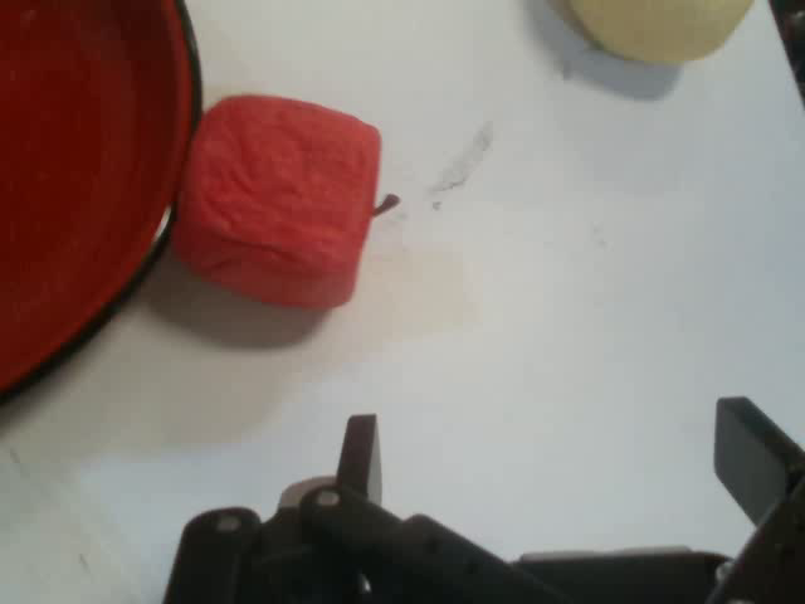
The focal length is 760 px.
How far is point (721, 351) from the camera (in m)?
0.332
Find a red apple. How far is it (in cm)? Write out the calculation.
Pixel: (281, 199)
Edges: (256, 299), (314, 104)
Apparent size = √((314 − 256)² + (299 − 104)²) = 203 px
Actual size ≈ 6.8 cm
Depth = focal length × actual size ÷ apparent size = 760 × 6.8 ÷ 203 = 25.5 cm
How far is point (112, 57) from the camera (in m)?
0.285
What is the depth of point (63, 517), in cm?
25.0
